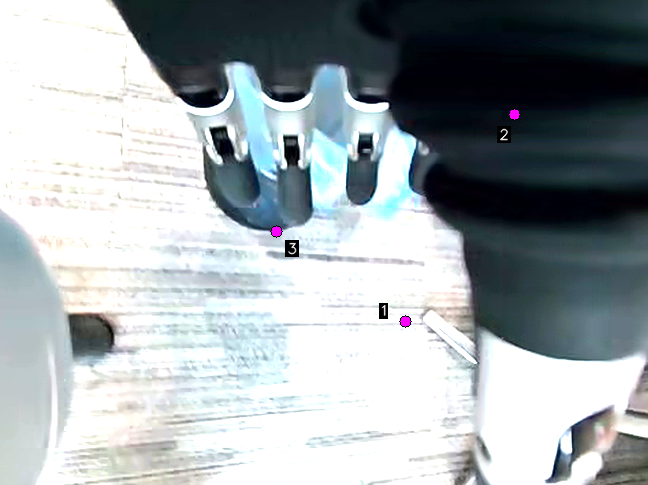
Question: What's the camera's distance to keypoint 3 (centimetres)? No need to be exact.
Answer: 62 cm

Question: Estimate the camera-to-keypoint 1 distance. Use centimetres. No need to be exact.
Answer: 66 cm

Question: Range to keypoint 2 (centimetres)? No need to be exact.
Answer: 5 cm

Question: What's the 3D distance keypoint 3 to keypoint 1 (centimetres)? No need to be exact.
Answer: 25 cm

